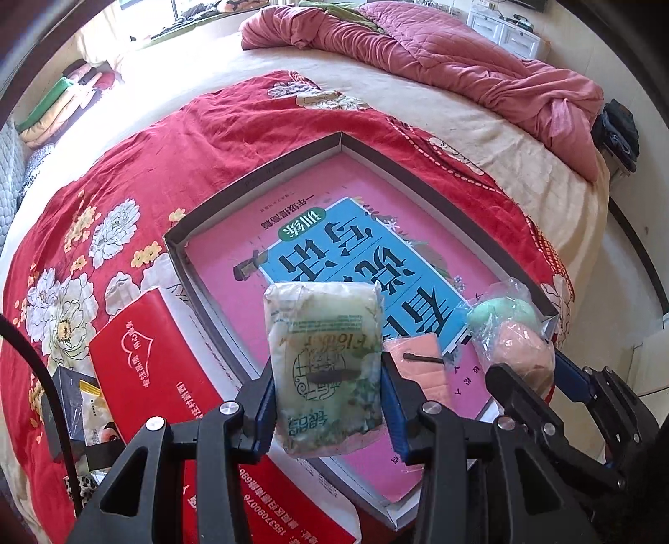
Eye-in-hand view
Q: How much extra distance from the camera does the red flowered blanket located at (x=167, y=146) have compared with the spot at pixel (x=294, y=204)? Roughly is fine.
A: 8 centimetres
Q: How much extra distance from the camera does the shallow grey tray located at (x=259, y=176) have compared with the red tissue pack located at (x=154, y=376)? Roughly is fine.
A: 13 centimetres
Q: How much extra distance from the camera does the spot at pixel (x=244, y=84) have compared with the spot at pixel (x=414, y=313)? Roughly is fine.
A: 19 centimetres
Q: What's the range from the camera to the spot at pixel (x=216, y=391)? Roughly is fine.
A: 11 centimetres
Q: How far is the spot at pixel (x=284, y=375) from where the picture was taken? Roughly is fine.
A: 10 centimetres
Q: Where along the depth axis is the spot at pixel (x=307, y=480), counting from the camera? Roughly is fine.
A: 10 centimetres
Q: distance from camera to the spot at pixel (x=163, y=347)? Roughly is fine.
A: 11 centimetres
